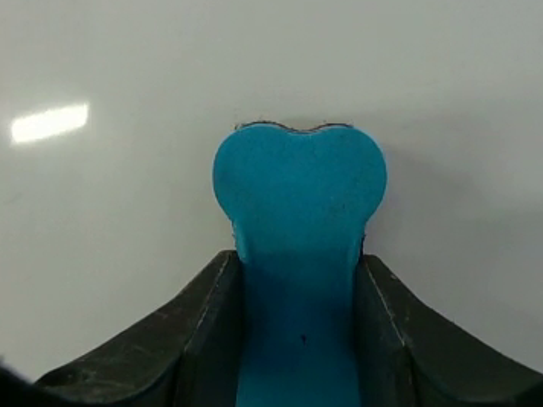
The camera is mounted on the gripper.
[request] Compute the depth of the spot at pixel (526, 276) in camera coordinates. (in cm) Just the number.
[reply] 18.2
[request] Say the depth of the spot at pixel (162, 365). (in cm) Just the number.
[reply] 7.9
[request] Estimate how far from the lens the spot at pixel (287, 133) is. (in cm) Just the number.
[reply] 13.1
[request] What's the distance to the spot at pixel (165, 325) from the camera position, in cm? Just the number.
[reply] 9.8
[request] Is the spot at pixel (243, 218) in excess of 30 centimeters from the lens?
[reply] no
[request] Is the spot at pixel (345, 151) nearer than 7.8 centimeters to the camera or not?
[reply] no
